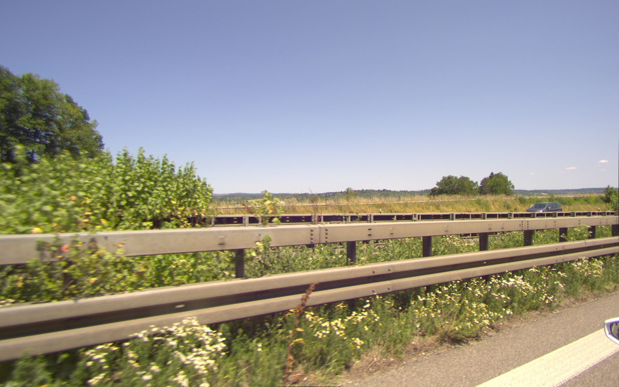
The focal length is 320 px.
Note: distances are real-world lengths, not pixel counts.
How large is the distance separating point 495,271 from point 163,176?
5167mm

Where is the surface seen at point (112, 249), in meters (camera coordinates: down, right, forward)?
(0.37, -1.44, 2.29)

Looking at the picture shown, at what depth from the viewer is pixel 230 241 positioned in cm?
281

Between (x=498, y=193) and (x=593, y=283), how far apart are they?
49.8 meters

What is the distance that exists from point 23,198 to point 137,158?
1607 millimetres

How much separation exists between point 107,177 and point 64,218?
1.98 meters

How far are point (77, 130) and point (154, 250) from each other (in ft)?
272

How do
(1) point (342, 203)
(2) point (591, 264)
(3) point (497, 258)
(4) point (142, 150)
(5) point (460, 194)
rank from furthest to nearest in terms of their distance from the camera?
(5) point (460, 194) → (1) point (342, 203) → (2) point (591, 264) → (3) point (497, 258) → (4) point (142, 150)

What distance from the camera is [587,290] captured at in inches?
196

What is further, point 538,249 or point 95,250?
point 538,249

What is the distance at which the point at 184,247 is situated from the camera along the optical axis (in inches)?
103

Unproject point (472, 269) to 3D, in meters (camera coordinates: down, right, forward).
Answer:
(0.94, 2.14, 4.24)

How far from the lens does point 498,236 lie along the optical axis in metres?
6.91

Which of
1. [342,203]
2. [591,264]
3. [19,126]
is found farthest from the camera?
[19,126]

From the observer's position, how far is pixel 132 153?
4.10 metres

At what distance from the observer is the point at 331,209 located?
3089 cm

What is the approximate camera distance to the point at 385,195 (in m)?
36.4

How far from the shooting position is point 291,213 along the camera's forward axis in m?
5.96

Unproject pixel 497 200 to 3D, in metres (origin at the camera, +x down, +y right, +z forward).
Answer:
(0.69, 26.88, 45.93)

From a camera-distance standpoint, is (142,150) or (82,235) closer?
(82,235)

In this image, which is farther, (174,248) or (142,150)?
(142,150)

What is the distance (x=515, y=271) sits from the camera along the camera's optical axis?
5.00m

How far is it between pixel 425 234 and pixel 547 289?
6.05 ft
